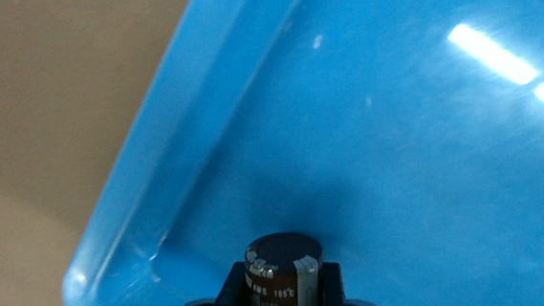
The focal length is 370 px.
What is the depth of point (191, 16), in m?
0.11
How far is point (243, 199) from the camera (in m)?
0.16
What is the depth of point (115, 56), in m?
0.14
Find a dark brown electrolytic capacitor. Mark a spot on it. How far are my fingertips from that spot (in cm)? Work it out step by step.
Where the fingertips would meet: pixel (285, 297), depth ≈ 16.4 cm
Dark brown electrolytic capacitor: pixel (283, 260), depth ≈ 13.3 cm
Forward = object depth - fingertip depth = 13.3 - 16.4 = -3.1 cm
Right of the fingertips ≈ 0.1 cm
Down from the fingertips ≈ -2.5 cm
Distance = sqrt(forward^2 + right^2 + down^2) = sqrt((-3.1)^2 + 0.1^2 + (-2.5)^2) = 4.0 cm
